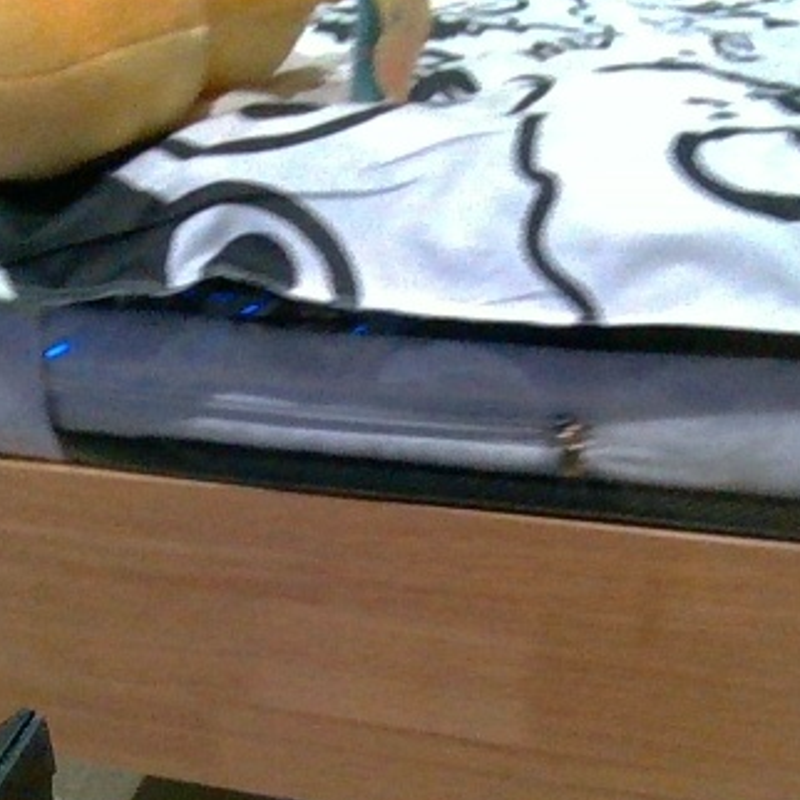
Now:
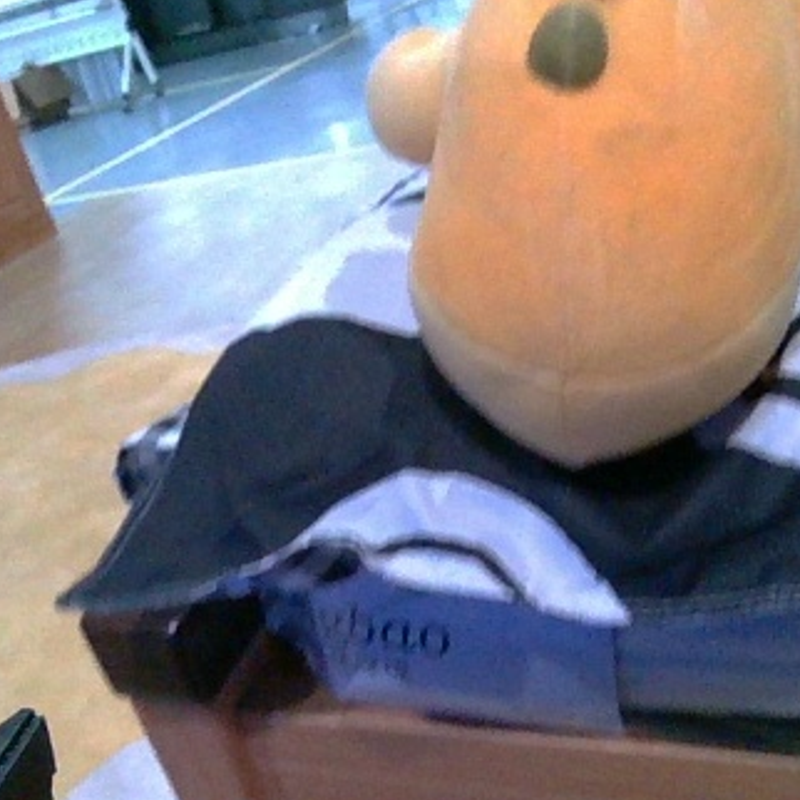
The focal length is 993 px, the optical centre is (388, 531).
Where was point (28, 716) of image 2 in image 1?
on the gripper
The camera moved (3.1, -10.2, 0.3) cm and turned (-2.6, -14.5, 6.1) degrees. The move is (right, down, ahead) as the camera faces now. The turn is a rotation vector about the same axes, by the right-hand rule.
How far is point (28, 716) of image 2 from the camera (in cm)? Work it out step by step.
In image 1: it moves with the camera, so can't triangulate
Depth by eye ≈ 9.7 cm
